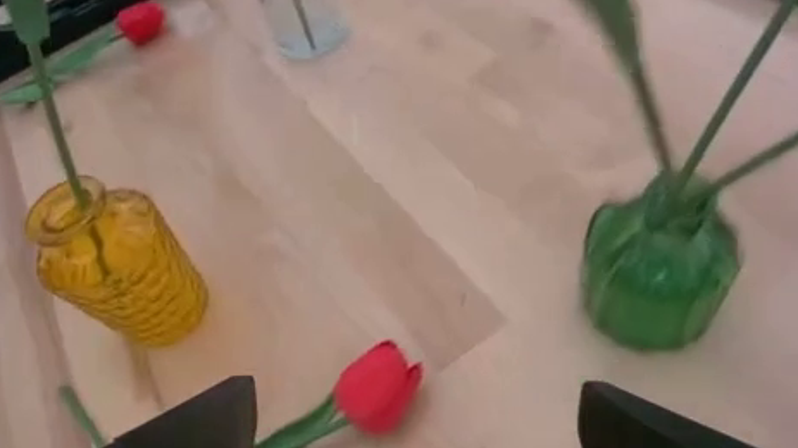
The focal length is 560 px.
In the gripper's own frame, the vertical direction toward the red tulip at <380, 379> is down.
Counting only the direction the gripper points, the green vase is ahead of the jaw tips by 13.6cm.
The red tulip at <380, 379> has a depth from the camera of 27.0cm.
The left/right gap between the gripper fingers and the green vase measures 11.6cm to the right.
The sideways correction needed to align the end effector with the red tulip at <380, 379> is 0.6cm to the left.
